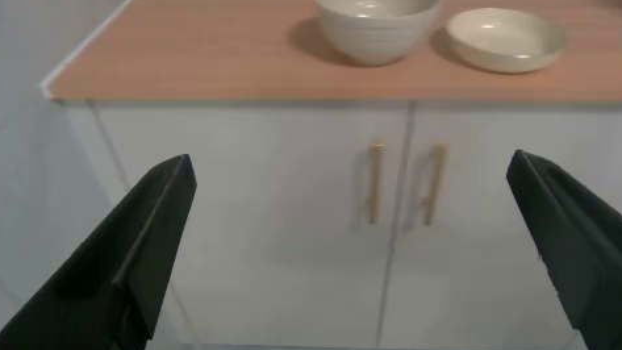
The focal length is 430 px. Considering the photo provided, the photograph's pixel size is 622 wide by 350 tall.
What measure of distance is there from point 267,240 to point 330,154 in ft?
0.71

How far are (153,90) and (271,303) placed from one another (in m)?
0.51

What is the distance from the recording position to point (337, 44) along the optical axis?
0.49 metres

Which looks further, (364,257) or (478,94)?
(364,257)

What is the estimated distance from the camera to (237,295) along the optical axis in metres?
0.83

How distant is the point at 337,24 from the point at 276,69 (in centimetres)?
9.0

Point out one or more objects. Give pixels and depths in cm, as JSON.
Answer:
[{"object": "shallow dish", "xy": [506, 40], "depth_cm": 56.6}, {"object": "cabinet doors", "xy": [403, 226], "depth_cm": 65.2}]

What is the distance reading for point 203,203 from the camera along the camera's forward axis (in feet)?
2.09

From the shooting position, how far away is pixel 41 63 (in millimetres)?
476

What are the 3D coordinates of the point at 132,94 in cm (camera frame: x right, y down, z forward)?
(-20.0, -9.0, 48.3)

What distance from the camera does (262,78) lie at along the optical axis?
1.612ft

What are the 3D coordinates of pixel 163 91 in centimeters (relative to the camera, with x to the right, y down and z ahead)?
(-16.3, -9.3, 48.0)

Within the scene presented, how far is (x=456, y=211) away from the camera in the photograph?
2.041ft

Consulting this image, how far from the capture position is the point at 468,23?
1.854 ft

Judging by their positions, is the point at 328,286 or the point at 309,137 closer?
the point at 309,137

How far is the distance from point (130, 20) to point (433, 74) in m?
0.43

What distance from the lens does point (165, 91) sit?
1.575ft
